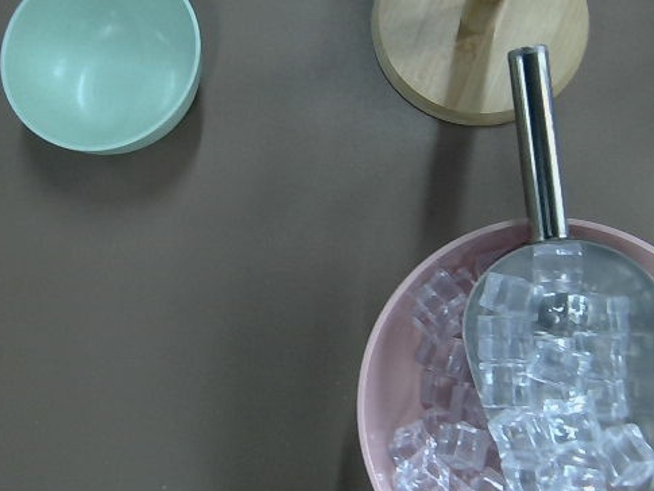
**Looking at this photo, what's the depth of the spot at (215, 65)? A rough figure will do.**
46 cm

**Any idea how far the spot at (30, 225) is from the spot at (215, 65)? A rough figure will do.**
18 cm

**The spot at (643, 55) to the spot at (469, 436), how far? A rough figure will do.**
29 cm

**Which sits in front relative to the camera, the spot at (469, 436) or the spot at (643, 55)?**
the spot at (469, 436)

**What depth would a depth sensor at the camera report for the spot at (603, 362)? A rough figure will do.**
33 cm

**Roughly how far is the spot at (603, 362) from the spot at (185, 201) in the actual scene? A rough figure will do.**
29 cm

